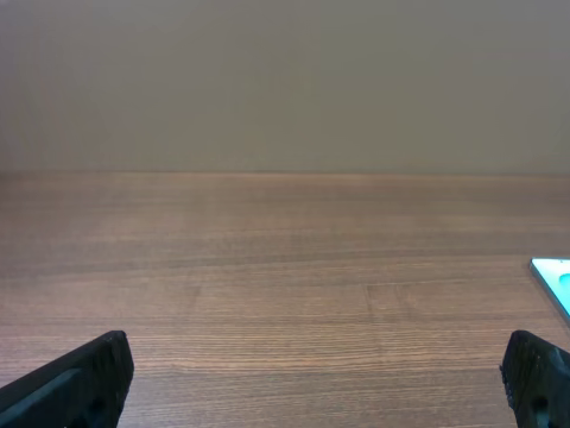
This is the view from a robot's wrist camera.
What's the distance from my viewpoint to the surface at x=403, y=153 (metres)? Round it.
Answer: 0.62 m
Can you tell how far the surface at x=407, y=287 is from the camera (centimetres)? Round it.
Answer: 38 cm
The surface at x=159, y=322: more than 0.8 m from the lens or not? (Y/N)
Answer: N
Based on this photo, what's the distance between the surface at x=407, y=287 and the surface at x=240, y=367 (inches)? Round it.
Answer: 7 in
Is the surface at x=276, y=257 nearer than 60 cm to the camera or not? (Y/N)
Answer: Y
